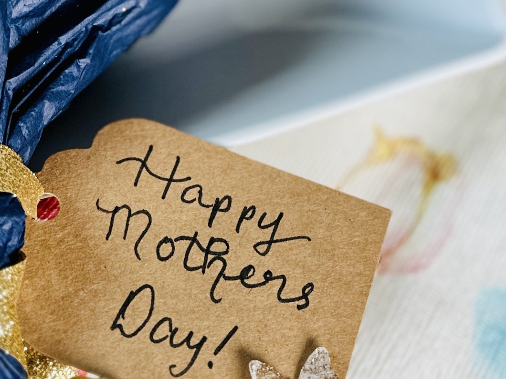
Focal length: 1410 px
Prompt: Which one is deeper in the image, the spot at pixel column 380, row 13 or the kraft paper gift tag located at column 195, row 270?
A: the spot at pixel column 380, row 13
B: the kraft paper gift tag located at column 195, row 270
Response: A: the spot at pixel column 380, row 13

Prompt: What's the length of the vector from the spot at pixel column 481, row 367 to the spot at pixel column 380, row 13?
A: 3.2 in
B: 5.2 in
Response: A: 3.2 in

Prompt: how about the spot at pixel column 481, row 367, is it farther than 8 in from the camera
A: No
B: Yes
Response: B: Yes

